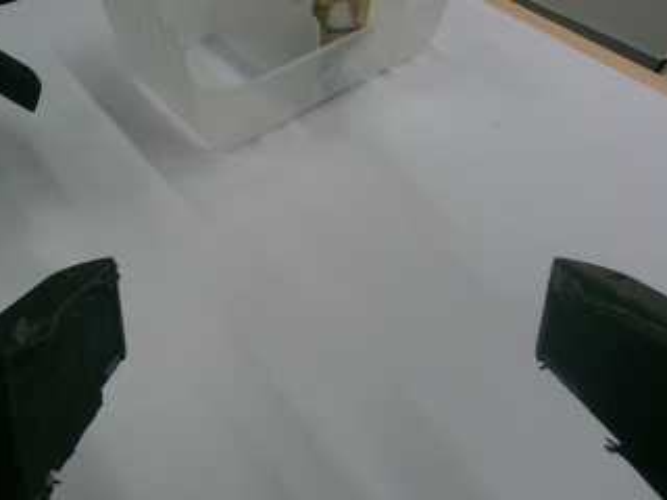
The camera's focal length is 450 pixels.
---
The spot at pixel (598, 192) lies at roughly 296 mm from the camera.
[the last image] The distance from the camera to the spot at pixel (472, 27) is 394 mm.
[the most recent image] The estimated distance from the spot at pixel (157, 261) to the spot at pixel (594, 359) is 209 mm.
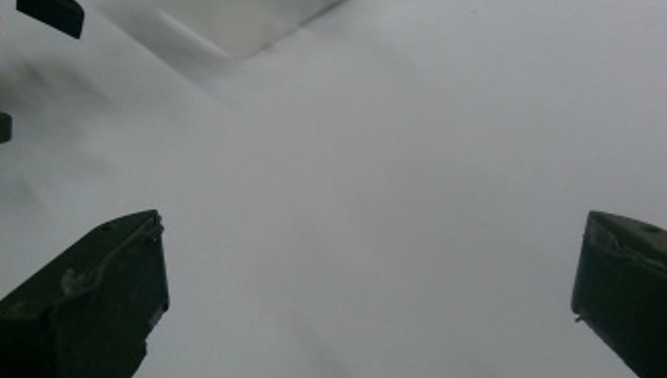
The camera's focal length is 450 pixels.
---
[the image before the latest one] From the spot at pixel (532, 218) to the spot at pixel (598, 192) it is 53 mm.
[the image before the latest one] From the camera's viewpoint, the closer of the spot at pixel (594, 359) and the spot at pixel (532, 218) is the spot at pixel (594, 359).
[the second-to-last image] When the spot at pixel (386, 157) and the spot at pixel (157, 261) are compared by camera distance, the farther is the spot at pixel (386, 157).
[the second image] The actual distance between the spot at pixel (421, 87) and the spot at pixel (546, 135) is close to 85 mm.
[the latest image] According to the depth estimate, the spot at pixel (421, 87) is 305 mm from the camera.
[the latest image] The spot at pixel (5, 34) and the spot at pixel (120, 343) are 415 mm apart.
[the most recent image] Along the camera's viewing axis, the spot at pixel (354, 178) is 260 mm out.
